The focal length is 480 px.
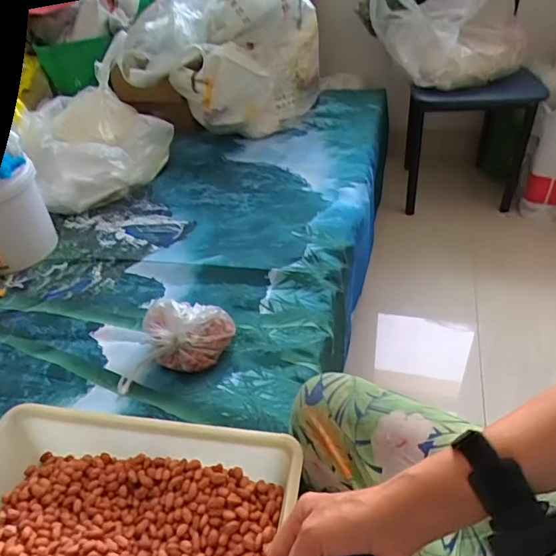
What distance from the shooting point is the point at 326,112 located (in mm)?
1414

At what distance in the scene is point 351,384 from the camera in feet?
1.852

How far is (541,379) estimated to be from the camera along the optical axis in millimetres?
2014

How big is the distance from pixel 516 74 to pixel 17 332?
1468 mm

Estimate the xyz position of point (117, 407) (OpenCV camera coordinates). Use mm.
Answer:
(-232, 187, 698)

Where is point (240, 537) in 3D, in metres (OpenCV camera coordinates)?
(-0.041, 0.284, 0.531)

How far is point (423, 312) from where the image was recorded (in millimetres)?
2522

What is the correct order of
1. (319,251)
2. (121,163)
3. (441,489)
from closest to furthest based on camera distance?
(441,489) < (319,251) < (121,163)

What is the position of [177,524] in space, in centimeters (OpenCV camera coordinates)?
(-11.5, 28.1, 55.2)

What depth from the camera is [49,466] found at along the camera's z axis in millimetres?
626

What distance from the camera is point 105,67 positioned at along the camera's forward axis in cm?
115.8

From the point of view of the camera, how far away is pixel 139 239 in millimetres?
1036

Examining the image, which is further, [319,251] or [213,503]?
[319,251]

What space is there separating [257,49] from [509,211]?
3.391ft

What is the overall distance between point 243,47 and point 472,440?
3.665 feet

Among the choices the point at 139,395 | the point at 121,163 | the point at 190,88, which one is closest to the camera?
the point at 139,395

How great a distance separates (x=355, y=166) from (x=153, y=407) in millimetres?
779

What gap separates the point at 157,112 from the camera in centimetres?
131.5

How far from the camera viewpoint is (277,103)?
1.297 metres

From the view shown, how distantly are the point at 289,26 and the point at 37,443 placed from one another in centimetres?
104.5

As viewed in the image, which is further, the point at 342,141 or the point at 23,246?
the point at 342,141

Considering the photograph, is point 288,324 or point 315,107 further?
point 315,107

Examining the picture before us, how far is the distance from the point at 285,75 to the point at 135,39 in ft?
1.254
